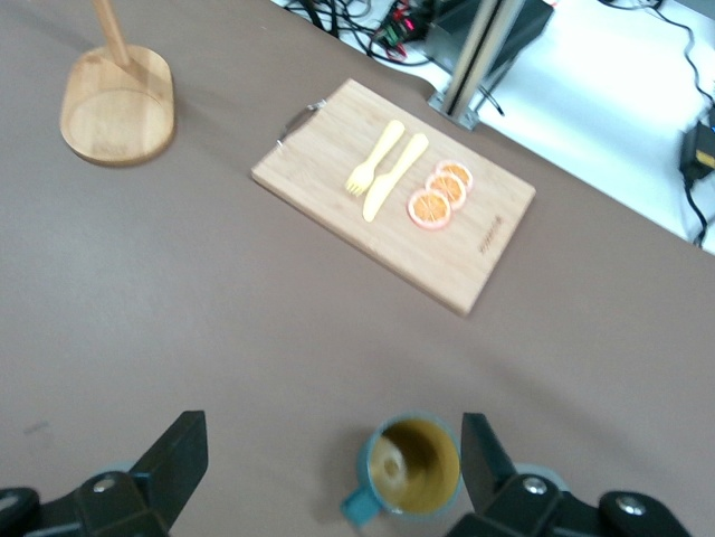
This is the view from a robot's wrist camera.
In terms of distance to the camera, between pixel (x=625, y=102) and pixel (x=31, y=301) the larger belongs to pixel (x=625, y=102).
The vector from pixel (x=601, y=43) to pixel (x=330, y=94) has a length of 59.2 centimeters.
The z-distance from the camera to pixel (x=330, y=94) is 66.9 centimeters.
